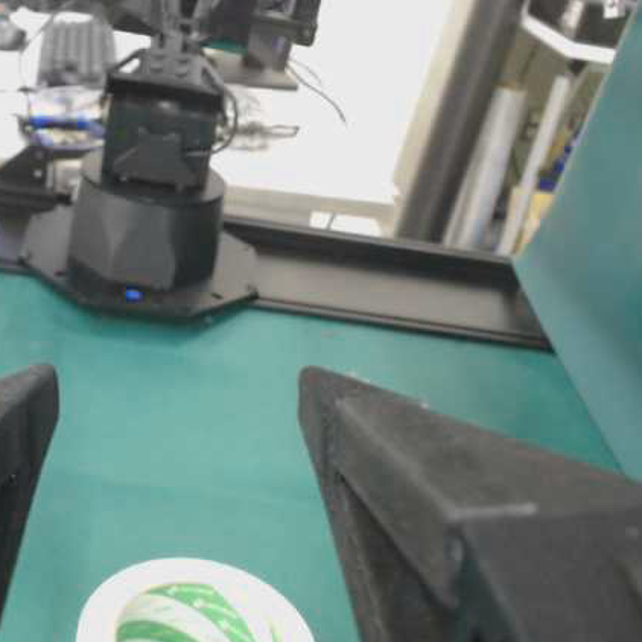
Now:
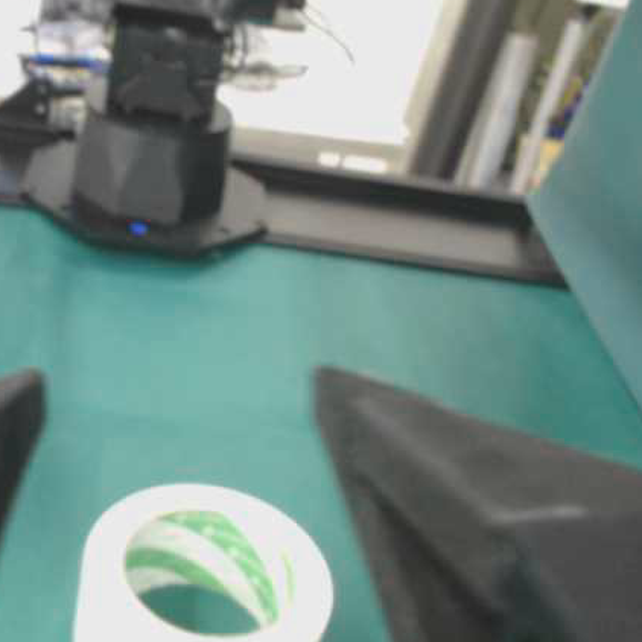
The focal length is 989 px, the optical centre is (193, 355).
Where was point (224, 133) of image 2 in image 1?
[217, 201]
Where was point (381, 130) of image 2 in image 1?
[370, 191]
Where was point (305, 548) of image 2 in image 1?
[293, 621]
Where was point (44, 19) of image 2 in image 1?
[42, 81]
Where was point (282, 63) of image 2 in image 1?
[274, 123]
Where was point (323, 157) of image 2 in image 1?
[313, 218]
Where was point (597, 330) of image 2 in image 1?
[582, 393]
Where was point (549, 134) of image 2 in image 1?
[540, 187]
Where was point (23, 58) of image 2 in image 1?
[21, 120]
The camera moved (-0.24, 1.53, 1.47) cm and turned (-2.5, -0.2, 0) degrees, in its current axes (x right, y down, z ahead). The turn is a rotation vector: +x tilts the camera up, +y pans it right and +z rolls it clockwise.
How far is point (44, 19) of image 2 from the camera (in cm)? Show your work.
In image 1: (42, 81)
Lens distortion: small
Without the rotation = (42, 81) rotated by (2.5, 0.2, 0) degrees = (44, 34)
Parallax in y = 34 - 19 = 15 px
Pixels from centre = 34 - 355 = -321 px
Depth = (focal length * move down - pixels from centre * move ahead) / parallax = (989 * 1.53 - (-321) * 1.47) / 15 = (1513.17 - (-471.87)) / 15 = 1985.04 / 15 = 132.3 cm
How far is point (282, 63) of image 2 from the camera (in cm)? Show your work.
In image 1: (274, 123)
Lens distortion: small
Without the rotation = (274, 123) rotated by (2.5, 0.2, 0) degrees = (278, 77)
Parallax in y = 77 - 63 = 14 px
Pixels from centre = 77 - 355 = -278 px
Depth = (focal length * move down - pixels from centre * move ahead) / parallax = (989 * 1.53 - (-278) * 1.47) / 14 = (1513.17 - (-408.66)) / 14 = 1921.83 / 14 = 137.3 cm
